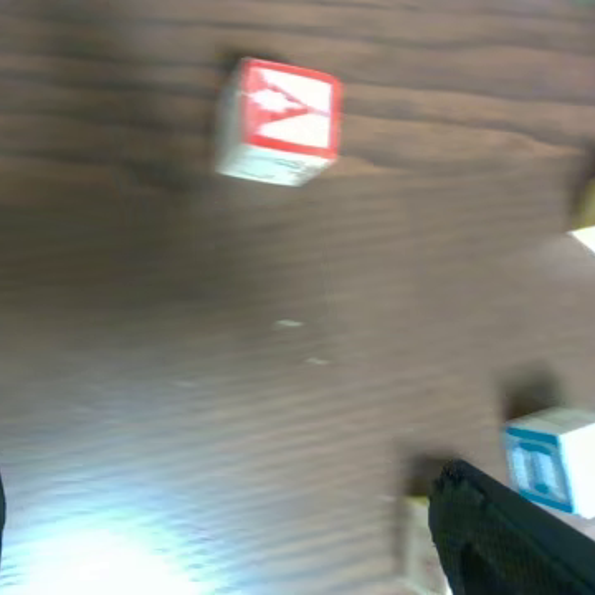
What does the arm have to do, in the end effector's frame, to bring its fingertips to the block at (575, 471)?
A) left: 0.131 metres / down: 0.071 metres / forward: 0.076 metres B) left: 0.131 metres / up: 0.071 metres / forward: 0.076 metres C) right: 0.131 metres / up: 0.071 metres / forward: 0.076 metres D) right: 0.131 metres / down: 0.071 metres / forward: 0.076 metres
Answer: D
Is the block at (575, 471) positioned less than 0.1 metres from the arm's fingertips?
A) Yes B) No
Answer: B
